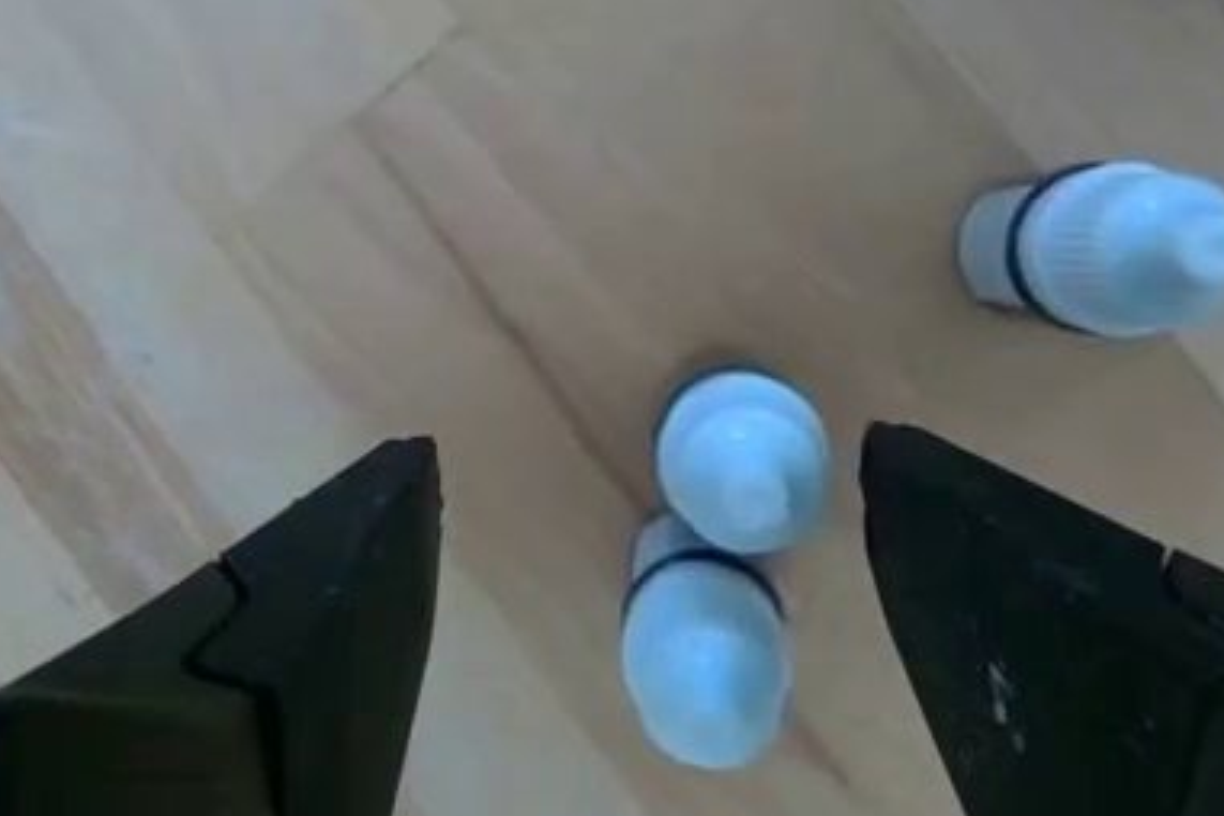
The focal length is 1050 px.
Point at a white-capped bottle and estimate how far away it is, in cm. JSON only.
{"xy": [701, 647], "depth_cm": 10.0}
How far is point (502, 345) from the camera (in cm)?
14.3
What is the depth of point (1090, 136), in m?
0.13
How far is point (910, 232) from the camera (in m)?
0.14
